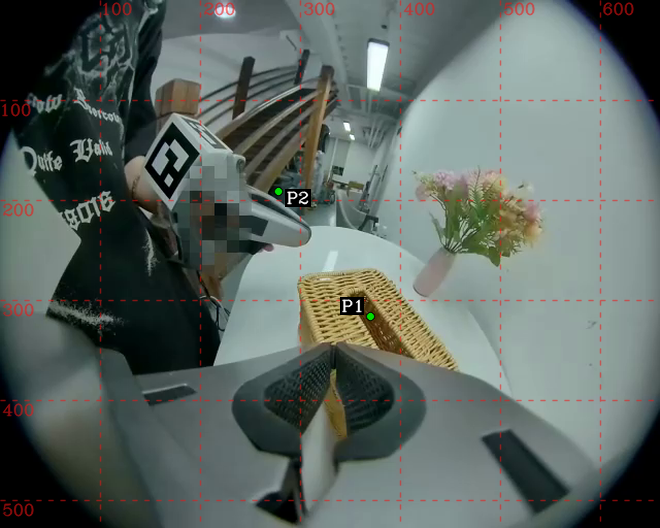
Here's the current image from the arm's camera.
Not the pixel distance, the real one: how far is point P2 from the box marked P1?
190.8 centimetres

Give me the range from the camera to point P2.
169.9 centimetres

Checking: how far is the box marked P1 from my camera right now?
19.0 centimetres

